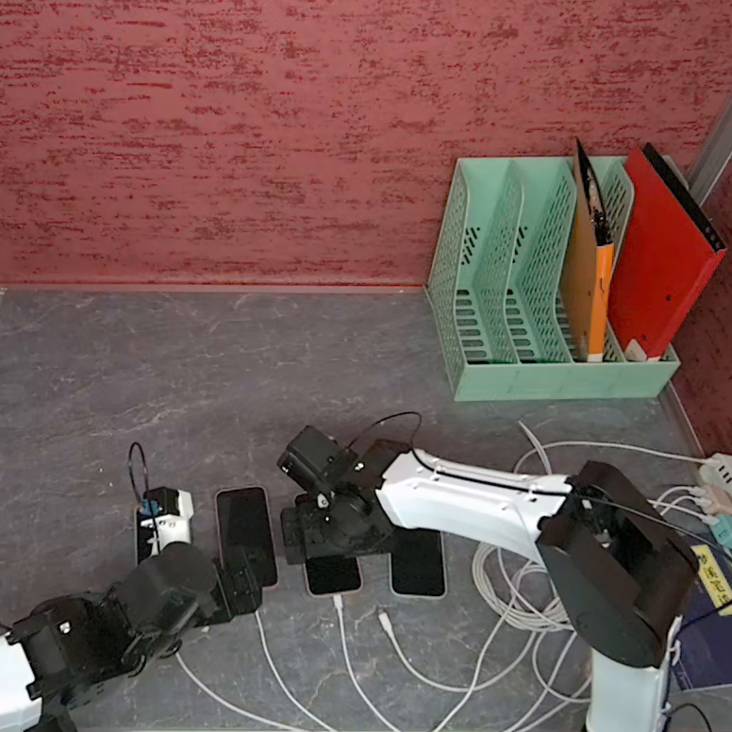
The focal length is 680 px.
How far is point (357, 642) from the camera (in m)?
0.850
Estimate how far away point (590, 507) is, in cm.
54.6
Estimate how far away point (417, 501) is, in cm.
62.4
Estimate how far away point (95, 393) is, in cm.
109.4
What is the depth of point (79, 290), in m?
1.247
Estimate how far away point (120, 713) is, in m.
0.797
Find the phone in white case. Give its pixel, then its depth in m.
(411, 575), 0.909 m
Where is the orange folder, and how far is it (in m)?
(591, 285), 0.913 m
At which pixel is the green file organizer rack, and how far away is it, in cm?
(506, 306), 117.5 cm
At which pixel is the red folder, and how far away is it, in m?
(651, 296), 0.950 m
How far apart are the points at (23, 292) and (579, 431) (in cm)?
97.7
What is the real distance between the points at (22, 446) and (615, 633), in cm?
82.6
